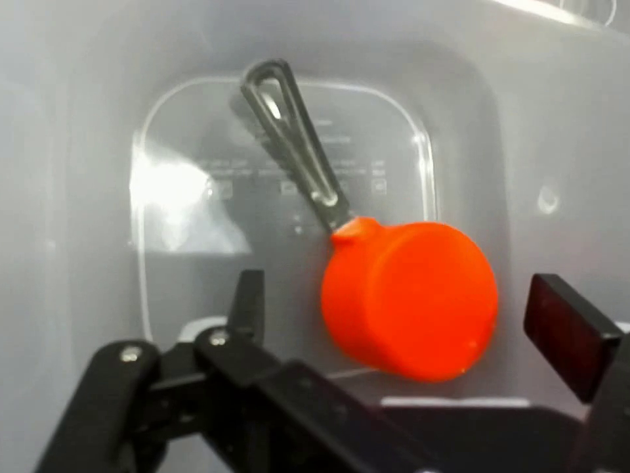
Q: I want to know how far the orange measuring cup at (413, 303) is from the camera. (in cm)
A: 17.0
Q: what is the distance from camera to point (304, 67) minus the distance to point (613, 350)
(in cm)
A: 9.2
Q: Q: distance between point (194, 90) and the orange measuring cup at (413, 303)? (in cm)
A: 12.5
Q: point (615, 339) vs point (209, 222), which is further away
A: point (209, 222)
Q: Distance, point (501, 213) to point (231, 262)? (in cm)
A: 12.0
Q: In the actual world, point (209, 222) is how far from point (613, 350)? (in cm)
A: 14.4
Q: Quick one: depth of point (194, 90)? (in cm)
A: 20.3
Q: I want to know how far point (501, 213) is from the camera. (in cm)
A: 21.5
